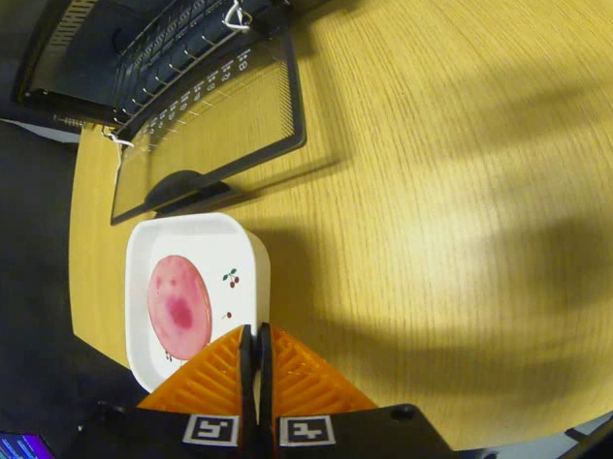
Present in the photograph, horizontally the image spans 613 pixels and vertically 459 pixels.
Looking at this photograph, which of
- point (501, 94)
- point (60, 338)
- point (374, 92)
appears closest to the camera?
point (501, 94)

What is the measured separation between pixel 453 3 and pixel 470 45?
0.05m

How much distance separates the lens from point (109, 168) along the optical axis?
0.38 meters

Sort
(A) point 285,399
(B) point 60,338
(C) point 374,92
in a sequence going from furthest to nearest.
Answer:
(B) point 60,338, (C) point 374,92, (A) point 285,399

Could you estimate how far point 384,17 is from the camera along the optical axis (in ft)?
0.55

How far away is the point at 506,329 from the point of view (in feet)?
0.44

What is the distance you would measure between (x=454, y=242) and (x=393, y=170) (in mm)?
58

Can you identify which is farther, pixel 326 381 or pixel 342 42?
pixel 342 42

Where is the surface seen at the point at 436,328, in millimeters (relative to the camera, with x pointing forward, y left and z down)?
(157, -74, 65)

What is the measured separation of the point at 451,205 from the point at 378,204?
0.04m

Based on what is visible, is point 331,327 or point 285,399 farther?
point 331,327

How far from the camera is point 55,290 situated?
50.1cm

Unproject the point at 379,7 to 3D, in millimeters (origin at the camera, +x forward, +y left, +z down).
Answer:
(169, -63, -185)

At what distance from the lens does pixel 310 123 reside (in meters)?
0.20

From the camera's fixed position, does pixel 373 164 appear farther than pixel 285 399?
Yes

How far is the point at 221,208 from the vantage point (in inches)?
9.66

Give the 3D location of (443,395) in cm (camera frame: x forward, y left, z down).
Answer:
(14.8, -8.6, 11.6)

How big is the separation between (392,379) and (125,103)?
37.6 cm

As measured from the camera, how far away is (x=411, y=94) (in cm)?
16.5

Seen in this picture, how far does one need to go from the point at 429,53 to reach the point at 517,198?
114 millimetres

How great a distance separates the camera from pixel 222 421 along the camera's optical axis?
6.6 cm

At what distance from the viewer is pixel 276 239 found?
0.705 ft

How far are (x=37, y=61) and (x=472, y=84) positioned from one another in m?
0.34
